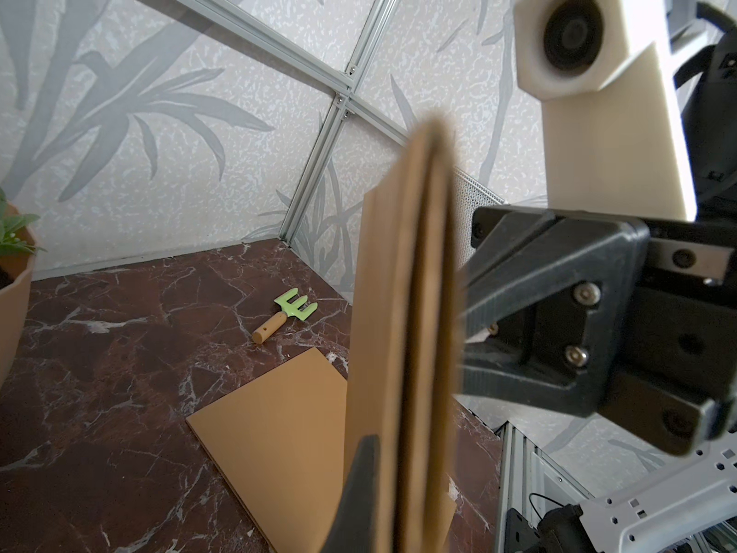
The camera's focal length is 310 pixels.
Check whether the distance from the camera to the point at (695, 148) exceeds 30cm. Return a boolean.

false

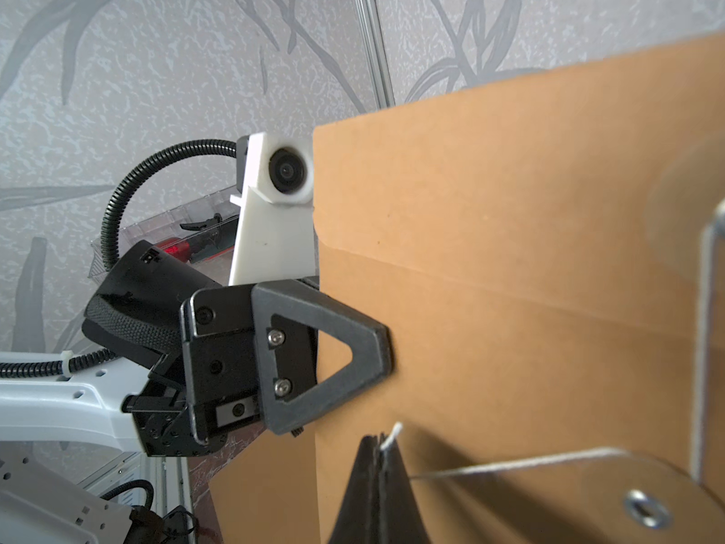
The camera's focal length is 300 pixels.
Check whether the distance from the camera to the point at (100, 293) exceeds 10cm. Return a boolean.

true

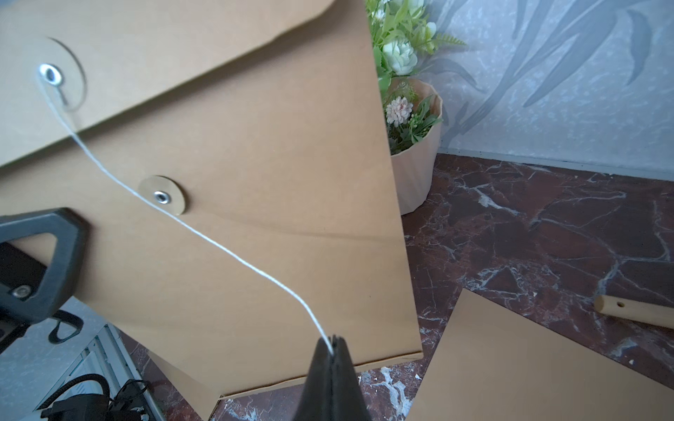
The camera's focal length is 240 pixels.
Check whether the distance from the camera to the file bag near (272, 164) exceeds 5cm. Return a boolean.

true

